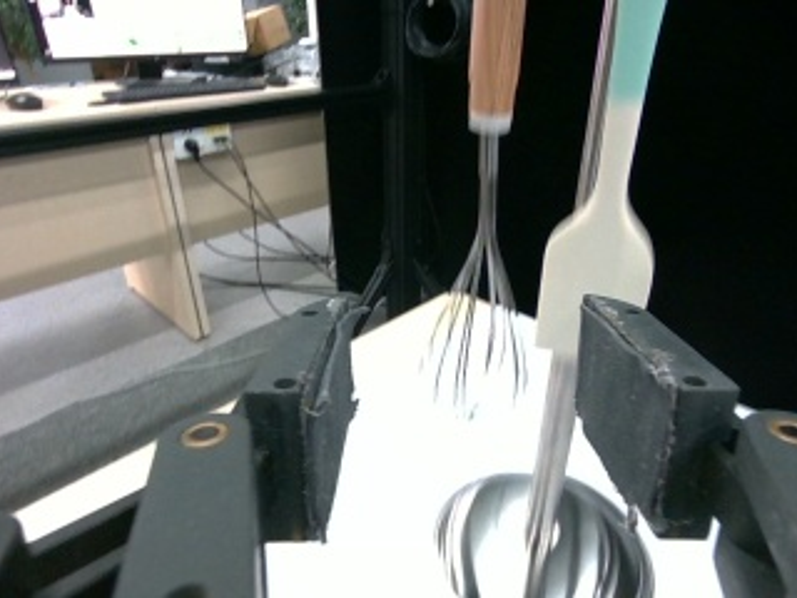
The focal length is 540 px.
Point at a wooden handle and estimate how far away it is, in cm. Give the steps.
Position in the image: (486, 115)
Opposite edges: (469, 64), (519, 68)
Apparent size = √((519 − 469)² + (68 − 64)²) = 50 px
Real size ≈ 1.8 cm
Distance = focal length × real size / apparent size = 540 × 1.8 / 50 = 19.4 cm
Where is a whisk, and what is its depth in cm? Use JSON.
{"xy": [501, 75], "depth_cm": 19.6}
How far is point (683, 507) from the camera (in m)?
0.075
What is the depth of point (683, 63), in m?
0.987
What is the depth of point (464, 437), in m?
0.451
